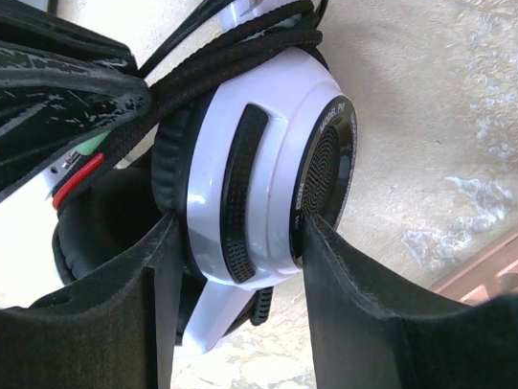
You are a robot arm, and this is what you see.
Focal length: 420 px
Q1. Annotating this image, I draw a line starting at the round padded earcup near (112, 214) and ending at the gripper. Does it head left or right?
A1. Right.

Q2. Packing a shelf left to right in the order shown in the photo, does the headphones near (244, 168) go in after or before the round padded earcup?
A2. After.

